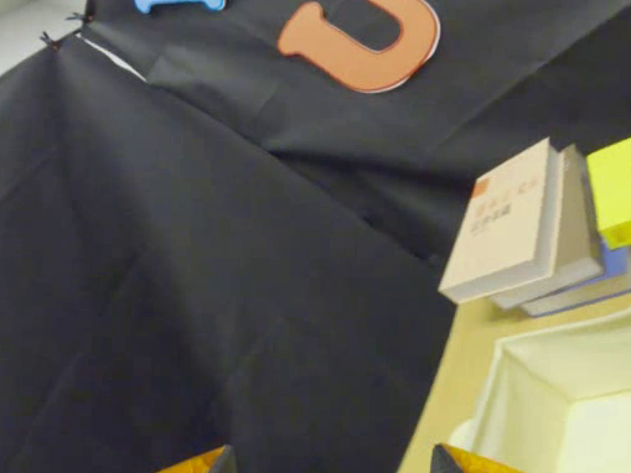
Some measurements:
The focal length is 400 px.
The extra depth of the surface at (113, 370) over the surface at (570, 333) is 21 in.
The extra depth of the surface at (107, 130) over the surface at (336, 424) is 8 in.
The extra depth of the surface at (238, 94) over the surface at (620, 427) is 30 in.
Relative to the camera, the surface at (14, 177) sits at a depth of 35 in.
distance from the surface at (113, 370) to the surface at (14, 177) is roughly 27 in
